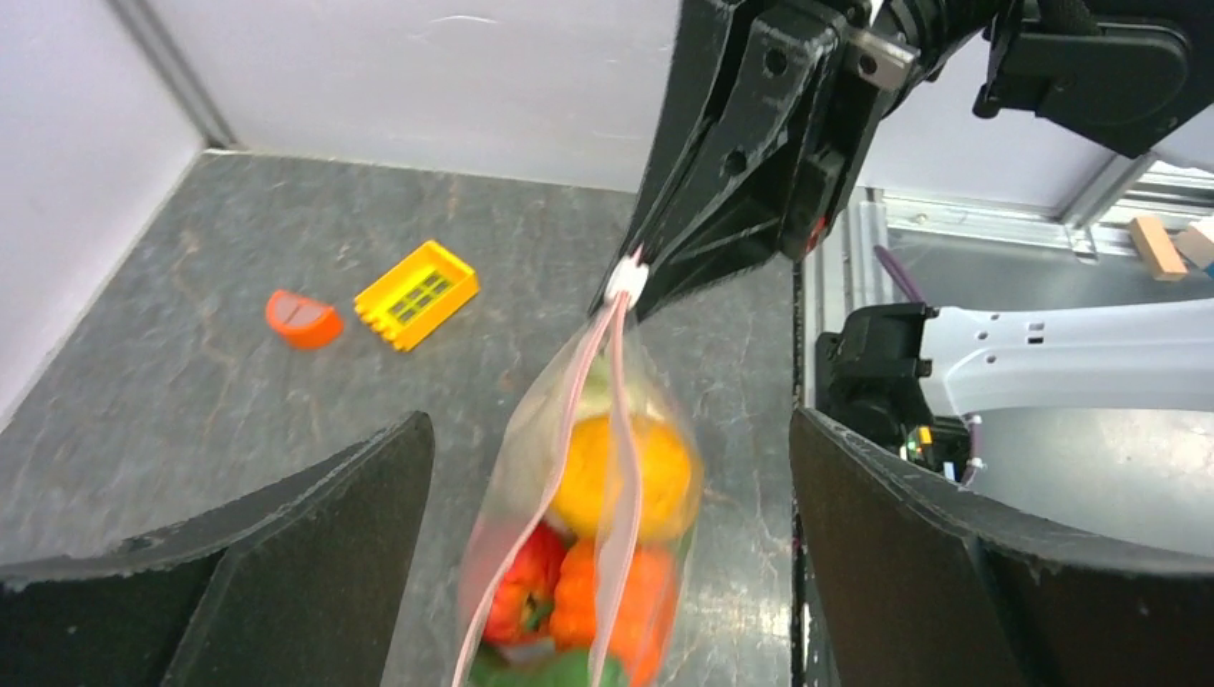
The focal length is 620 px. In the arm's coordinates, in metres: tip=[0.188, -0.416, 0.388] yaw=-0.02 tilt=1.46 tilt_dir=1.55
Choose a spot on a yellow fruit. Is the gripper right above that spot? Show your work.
Yellow fruit: pixel (672, 475)
Going straight down, the gripper lands at: (621, 580)
Error right in the picture ≈ 0.024 m
Error up in the picture ≈ 0.040 m
Picture right, in the arm's axes = (cos(yaw), sin(yaw)) = (cos(-0.02), sin(-0.02)) = (1.000, -0.020)
Picture up, in the arm's axes = (-sin(yaw), cos(yaw)) = (0.020, 1.000)
Move = error right × picture right + error up × picture up = 0.024 × (1.000, -0.020) + 0.040 × (0.020, 1.000) = (0.025, 0.040) m
New position = tip + move = (0.188, -0.416) + (0.025, 0.040) = (0.213, -0.376) m
Length of the move = √(0.025² + 0.040²) = 0.047 m
Lined up (within 0.02 m)? 0.047 ≥ 0.02, so no
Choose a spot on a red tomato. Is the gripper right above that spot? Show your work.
Red tomato: pixel (516, 626)
Going straight down, the gripper lands at: (621, 580)
Error right in the picture ≈ -0.055 m
Error up in the picture ≈ -0.014 m
Picture right, in the arm's axes = (cos(yaw), sin(yaw)) = (cos(-0.02), sin(-0.02)) = (1.000, -0.020)
Picture up, in the arm's axes = (-sin(yaw), cos(yaw)) = (0.020, 1.000)
Move = error right × picture right + error up × picture up = -0.055 × (1.000, -0.020) + (-0.014) × (0.020, 1.000) = (-0.055, -0.013) m
New position = tip + move = (0.188, -0.416) + (-0.055, -0.013) = (0.133, -0.429) m
Length of the move = √((-0.055)² + (-0.013)²) = 0.057 m
Lined up (within 0.02 m)? 0.057 ≥ 0.02, so no
